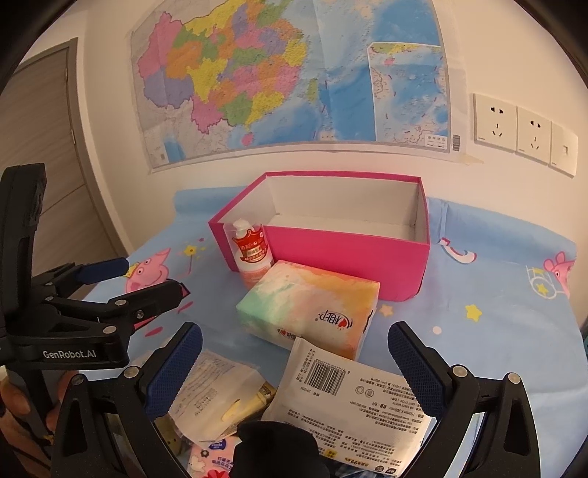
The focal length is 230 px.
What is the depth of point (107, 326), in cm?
7.3
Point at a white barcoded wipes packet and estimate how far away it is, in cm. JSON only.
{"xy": [364, 417], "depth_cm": 12.1}
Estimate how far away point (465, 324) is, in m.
0.205
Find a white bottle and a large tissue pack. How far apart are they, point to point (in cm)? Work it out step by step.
White bottle: at (254, 259), depth: about 24.8 cm
Large tissue pack: at (319, 306), depth: about 20.3 cm
Offset in the image plane: about 8.0 cm
Depth offset = 24.8 - 20.3 = 4.5 cm
Straight-line distance = sqrt(offset in the image plane^2 + depth offset^2) = sqrt(8.0^2 + 4.5^2) = 9.2 cm
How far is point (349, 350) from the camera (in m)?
0.170
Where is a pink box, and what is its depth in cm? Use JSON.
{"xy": [360, 224], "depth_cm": 38.8}
